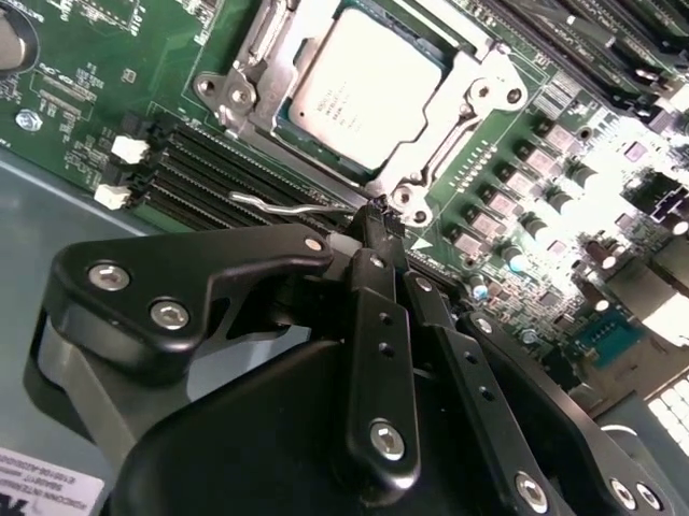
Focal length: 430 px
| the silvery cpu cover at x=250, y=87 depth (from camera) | 15 cm. |
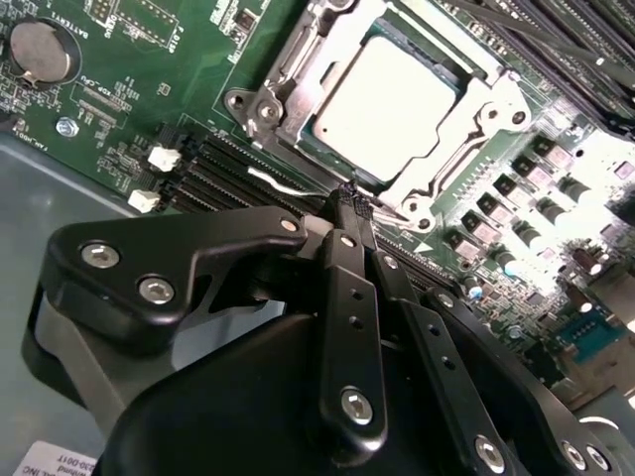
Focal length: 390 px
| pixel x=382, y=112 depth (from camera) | 14 cm. |
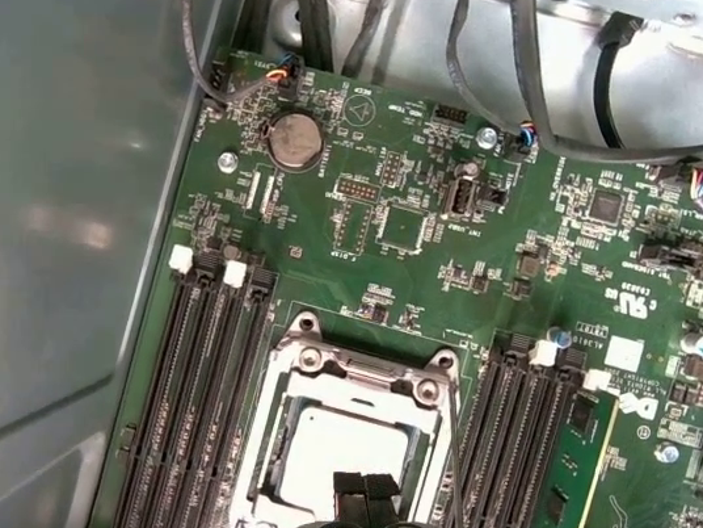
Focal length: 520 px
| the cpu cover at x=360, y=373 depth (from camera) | 20 cm. |
